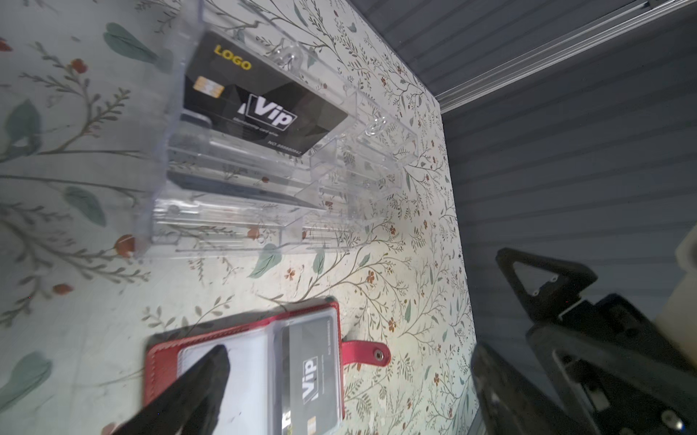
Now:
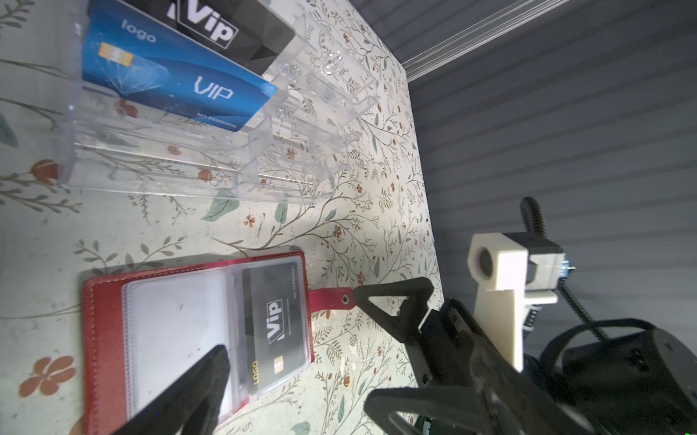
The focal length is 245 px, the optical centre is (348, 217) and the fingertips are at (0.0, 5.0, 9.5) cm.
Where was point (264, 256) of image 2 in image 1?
[302, 310]
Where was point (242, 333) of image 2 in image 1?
[279, 394]
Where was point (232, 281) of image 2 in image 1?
[273, 340]
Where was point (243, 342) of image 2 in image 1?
[280, 402]
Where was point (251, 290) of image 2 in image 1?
[290, 349]
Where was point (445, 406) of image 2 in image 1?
out of view
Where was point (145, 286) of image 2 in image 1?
[197, 350]
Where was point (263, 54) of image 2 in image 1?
[316, 131]
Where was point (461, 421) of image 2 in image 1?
out of view
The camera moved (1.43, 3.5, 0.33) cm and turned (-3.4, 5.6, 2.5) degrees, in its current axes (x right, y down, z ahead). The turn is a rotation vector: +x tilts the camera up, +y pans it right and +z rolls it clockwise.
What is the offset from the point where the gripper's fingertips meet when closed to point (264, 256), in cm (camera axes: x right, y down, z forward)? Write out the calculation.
In image 1: (302, 310)
Lens distortion: small, but non-square pixels can throw off triangulation
Depth ≈ 21.2 cm
Right of the camera ≈ -7.3 cm
Down from the camera ≈ 3.2 cm
From the fingertips = (right, down, depth) - fingertips = (-7.3, 3.2, 21.2) - (0.0, 5.0, 9.5) = (-7.3, -1.8, 11.7) cm
Is that point where the fingertips would close? no
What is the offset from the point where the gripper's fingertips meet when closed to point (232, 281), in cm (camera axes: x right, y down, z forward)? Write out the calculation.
In image 1: (273, 340)
Lens distortion: small, but non-square pixels can throw off triangulation
Depth ≈ 18.0 cm
Right of the camera ≈ -8.5 cm
Down from the camera ≈ 4.4 cm
From the fingertips = (right, down, depth) - fingertips = (-8.5, 4.4, 18.0) - (0.0, 5.0, 9.5) = (-8.5, -0.6, 8.5) cm
Is that point where the fingertips would close? no
